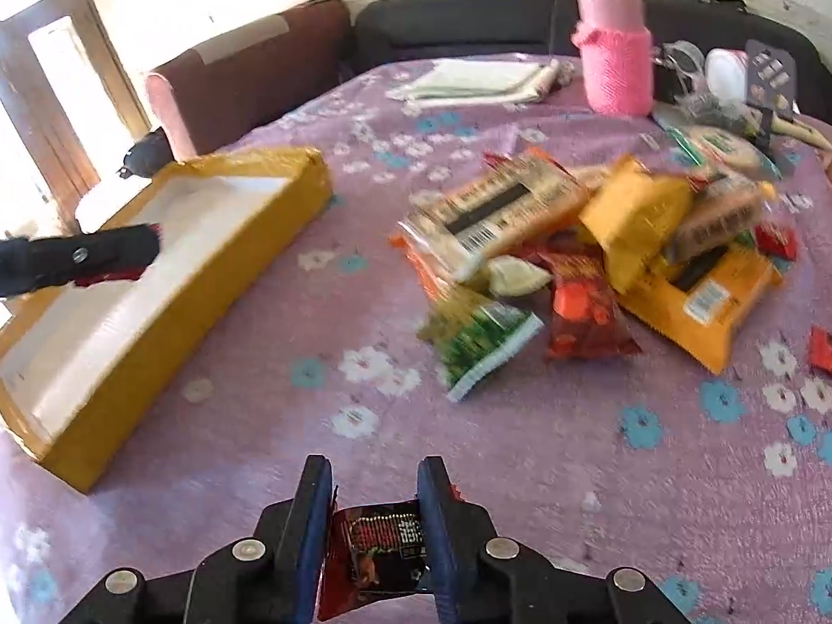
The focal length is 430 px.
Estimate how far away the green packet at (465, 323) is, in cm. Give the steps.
Physical size ≈ 4.0 cm
Endpoints: (443, 297), (500, 366)
Apparent size = √((500 − 443)² + (366 − 297)²) = 89 px
Distance = focal length × physical size / apparent size = 430 × 4.0 / 89 = 19.3 cm
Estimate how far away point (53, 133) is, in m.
2.109
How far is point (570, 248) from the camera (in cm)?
20.8
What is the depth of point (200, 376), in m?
0.247
